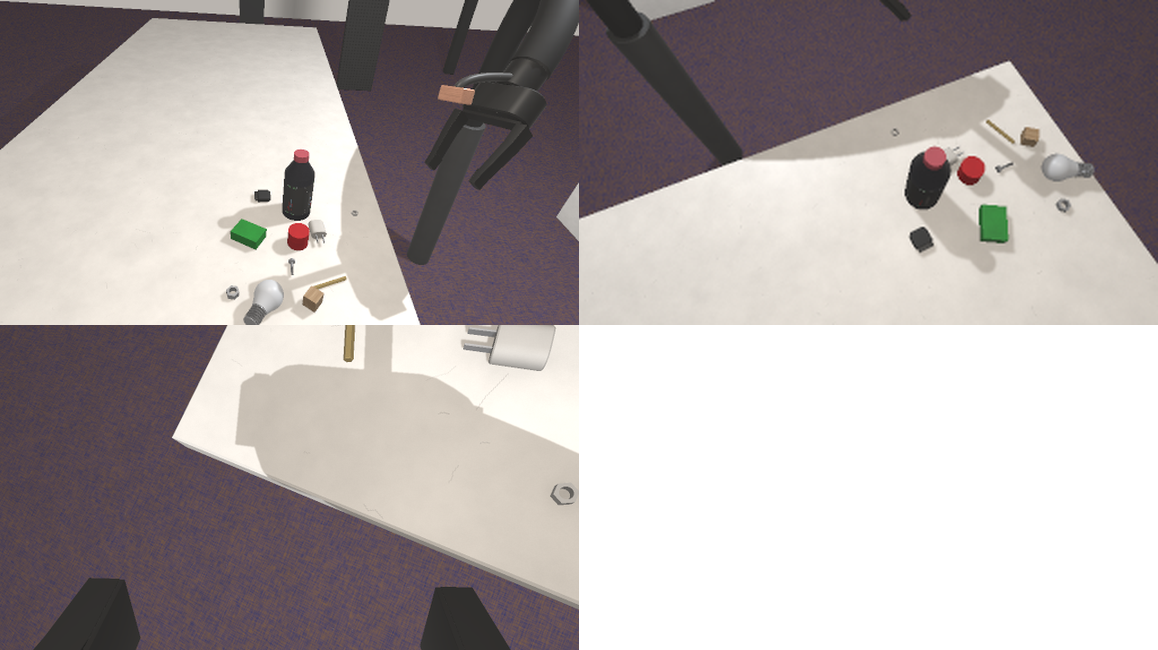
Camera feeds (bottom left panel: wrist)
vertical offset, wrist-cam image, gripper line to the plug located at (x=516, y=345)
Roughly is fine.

It's 3 cm up.

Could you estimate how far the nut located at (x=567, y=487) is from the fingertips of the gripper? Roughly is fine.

It measures 23 cm.

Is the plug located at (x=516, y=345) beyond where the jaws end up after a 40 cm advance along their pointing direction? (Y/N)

N.

